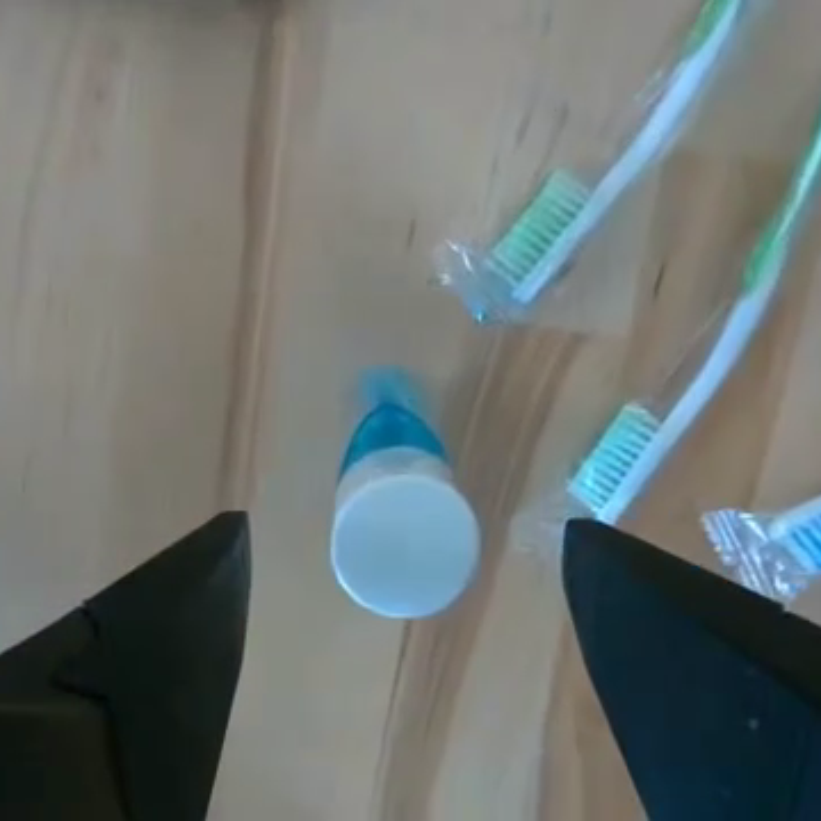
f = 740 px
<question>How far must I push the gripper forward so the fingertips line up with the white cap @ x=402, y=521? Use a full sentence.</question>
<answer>For the fingertips to be even with the white cap @ x=402, y=521, the arm must advance 0.020 m.</answer>
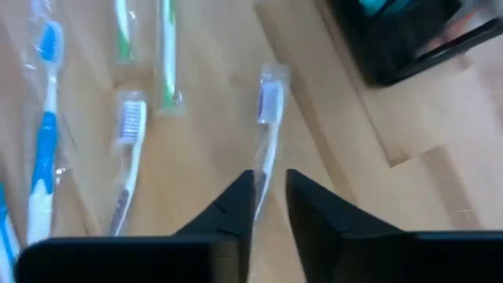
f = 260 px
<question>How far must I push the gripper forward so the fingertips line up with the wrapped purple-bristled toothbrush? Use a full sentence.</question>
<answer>For the fingertips to be even with the wrapped purple-bristled toothbrush, the arm must advance 0.094 m.</answer>
